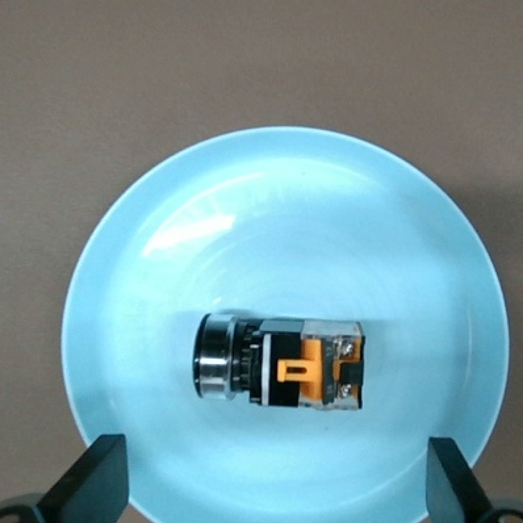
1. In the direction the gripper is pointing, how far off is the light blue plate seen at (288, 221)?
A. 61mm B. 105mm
A. 61mm
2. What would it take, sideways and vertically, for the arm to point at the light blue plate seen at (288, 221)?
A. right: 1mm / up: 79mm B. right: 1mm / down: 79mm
A. right: 1mm / up: 79mm
